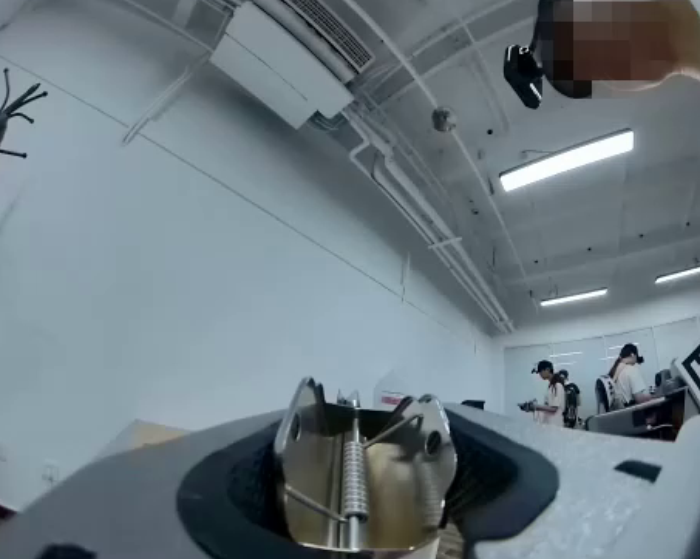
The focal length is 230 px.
1. How far is pixel x=172, y=172 from where the picture was taken?
[A] 1.18 metres [B] 1.67 metres
A
2. How far is pixel x=536, y=383 from where the picture was taken?
[A] 3.77 metres [B] 2.16 metres
A
3. How far is pixel x=163, y=383 from where the picture was taken?
[A] 0.66 metres [B] 0.94 metres
B
4. How far is pixel x=495, y=277 from where the picture was taken?
[A] 3.86 metres [B] 5.46 metres
A
